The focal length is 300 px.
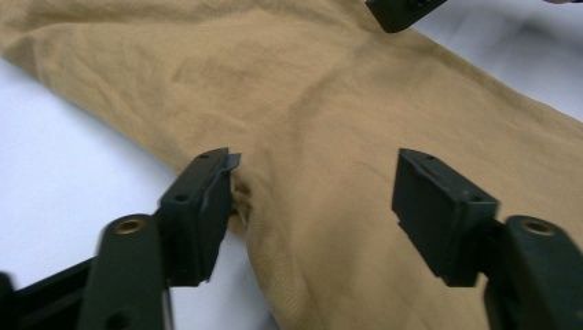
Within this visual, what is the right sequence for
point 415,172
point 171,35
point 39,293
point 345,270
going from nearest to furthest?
point 39,293
point 415,172
point 345,270
point 171,35

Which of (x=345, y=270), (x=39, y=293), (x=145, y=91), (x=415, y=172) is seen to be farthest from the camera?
(x=145, y=91)

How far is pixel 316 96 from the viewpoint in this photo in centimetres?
17.5

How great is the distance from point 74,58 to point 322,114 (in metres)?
0.147

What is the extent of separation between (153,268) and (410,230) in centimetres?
7.2

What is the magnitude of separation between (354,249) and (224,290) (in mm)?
56

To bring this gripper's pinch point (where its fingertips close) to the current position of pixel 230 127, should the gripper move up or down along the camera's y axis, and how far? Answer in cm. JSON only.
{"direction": "up", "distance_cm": 2.6}

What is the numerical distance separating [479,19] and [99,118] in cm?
27.3

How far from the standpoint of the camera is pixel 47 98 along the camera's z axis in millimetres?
164

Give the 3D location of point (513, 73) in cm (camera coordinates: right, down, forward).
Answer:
(15.4, -6.3, 20.3)

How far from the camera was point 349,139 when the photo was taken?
163 mm

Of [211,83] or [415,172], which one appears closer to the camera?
[415,172]

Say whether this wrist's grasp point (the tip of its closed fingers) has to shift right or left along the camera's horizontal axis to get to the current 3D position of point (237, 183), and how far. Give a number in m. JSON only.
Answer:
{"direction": "left", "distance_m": 0.033}

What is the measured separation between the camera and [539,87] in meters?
0.198

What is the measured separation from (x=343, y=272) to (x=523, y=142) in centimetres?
13.6

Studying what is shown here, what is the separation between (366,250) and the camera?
0.125m

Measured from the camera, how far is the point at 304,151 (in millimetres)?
154

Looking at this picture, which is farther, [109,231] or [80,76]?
[80,76]

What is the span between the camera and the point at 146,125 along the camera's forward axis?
148 millimetres

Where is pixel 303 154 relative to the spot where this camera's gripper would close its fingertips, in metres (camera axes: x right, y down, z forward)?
(-0.004, -0.012, 0.040)

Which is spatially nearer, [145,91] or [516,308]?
[516,308]

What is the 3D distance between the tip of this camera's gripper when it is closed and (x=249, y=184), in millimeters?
31

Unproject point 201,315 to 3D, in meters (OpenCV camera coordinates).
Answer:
(-0.035, 0.059, 0.115)

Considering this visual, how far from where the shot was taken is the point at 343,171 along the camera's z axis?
0.489ft

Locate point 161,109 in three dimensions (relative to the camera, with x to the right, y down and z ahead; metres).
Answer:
(-0.068, -0.029, 0.157)

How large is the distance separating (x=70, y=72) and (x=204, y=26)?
0.278ft

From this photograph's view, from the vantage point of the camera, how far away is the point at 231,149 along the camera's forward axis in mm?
148
